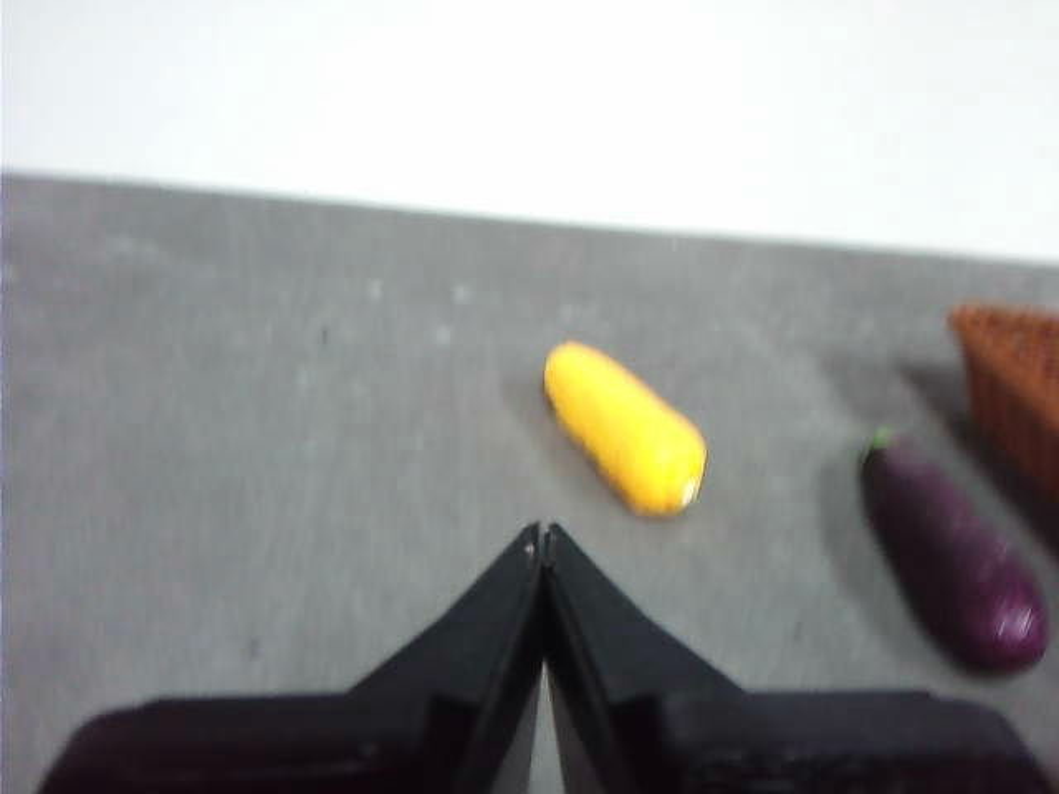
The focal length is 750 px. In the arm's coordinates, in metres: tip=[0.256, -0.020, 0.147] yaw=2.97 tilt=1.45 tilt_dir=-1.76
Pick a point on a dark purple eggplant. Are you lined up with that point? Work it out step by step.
Dark purple eggplant: at (955, 554)
Spot straight below the gripper: below the image
Error right in the image ≈ 0.195 m
Error up in the image ≈ 0.153 m
Image right, in the arm's axes = (cos(yaw), sin(yaw)) = (cos(2.97), sin(2.97)) = (-0.985, 0.171)
Image up, in the arm's axes = (-sin(yaw), cos(yaw)) = (-0.171, -0.985)
Move = error right × image right + error up × image up = 0.195 × (-0.985, 0.171) + 0.153 × (-0.171, -0.985) = (-0.218, -0.117) m
Target = tip + move = (0.256, -0.020) + (-0.218, -0.117) = (0.038, -0.137) m
Length of the move = √((-0.218)² + (-0.117)²) = 0.247 m
Lined up (within 0.02 m)? 0.247 ≥ 0.02, so no
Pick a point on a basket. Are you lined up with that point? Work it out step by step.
Basket: at (1013, 381)
Spot straight below the gripper: below the image
Error right in the image ≈ 0.287 m
Error up in the image ≈ 0.289 m
Image right, in the arm's axes = (cos(yaw), sin(yaw)) = (cos(2.97), sin(2.97)) = (-0.985, 0.171)
Image up, in the arm's axes = (-sin(yaw), cos(yaw)) = (-0.171, -0.985)
Move = error right × image right + error up × image up = 0.287 × (-0.985, 0.171) + 0.289 × (-0.171, -0.985) = (-0.332, -0.236) m
Target = tip + move = (0.256, -0.020) + (-0.332, -0.236) = (-0.076, -0.256) m
Length of the move = √((-0.332)² + (-0.236)²) = 0.407 m
Lined up (within 0.02 m)? 0.407 ≥ 0.02, so no
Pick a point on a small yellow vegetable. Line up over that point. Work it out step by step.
Small yellow vegetable: at (627, 427)
Spot straight below the gripper: below the image
Error right in the image ≈ 0.056 m
Error up in the image ≈ 0.220 m
Image right, in the arm's axes = (cos(yaw), sin(yaw)) = (cos(2.97), sin(2.97)) = (-0.985, 0.171)
Image up, in the arm's axes = (-sin(yaw), cos(yaw)) = (-0.171, -0.985)
Move = error right × image right + error up × image up = 0.056 × (-0.985, 0.171) + 0.220 × (-0.171, -0.985) = (-0.093, -0.207) m
Target = tip + move = (0.256, -0.020) + (-0.093, -0.207) = (0.163, -0.227) m
Length of the move = √((-0.093)² + (-0.207)²) = 0.227 m
Lined up before the move (within 0.02 m)? 0.227 ≥ 0.02, so no
